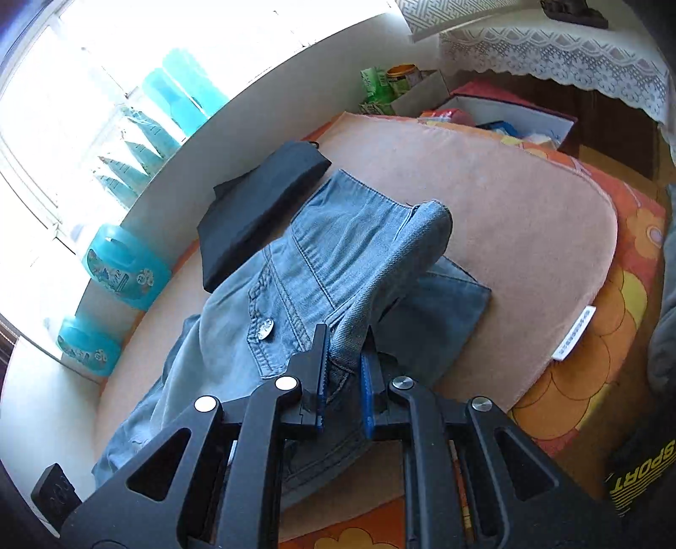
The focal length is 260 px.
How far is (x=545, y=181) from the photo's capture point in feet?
0.562

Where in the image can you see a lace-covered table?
(549, 46)

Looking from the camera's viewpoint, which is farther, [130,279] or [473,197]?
[130,279]

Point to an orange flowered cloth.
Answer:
[599, 338]

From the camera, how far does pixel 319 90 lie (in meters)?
0.487

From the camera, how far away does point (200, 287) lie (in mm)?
377

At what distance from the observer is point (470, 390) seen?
0.418 ft

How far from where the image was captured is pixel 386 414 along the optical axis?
6.9cm

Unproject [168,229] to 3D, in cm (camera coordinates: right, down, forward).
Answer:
(-39.7, -9.1, 50.6)

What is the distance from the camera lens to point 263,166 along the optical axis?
0.422 metres

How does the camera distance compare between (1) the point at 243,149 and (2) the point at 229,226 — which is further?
(1) the point at 243,149

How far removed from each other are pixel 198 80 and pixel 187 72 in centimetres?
3.6

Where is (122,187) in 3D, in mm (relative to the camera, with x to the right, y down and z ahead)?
(-592, -223, 500)

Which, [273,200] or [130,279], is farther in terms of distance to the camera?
[130,279]

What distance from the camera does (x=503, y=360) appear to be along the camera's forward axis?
0.413 feet

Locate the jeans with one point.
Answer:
(320, 262)

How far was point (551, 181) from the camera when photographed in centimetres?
16.7

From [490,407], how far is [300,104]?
0.608 metres

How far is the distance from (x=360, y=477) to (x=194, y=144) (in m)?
0.598

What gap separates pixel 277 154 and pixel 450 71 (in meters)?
0.622
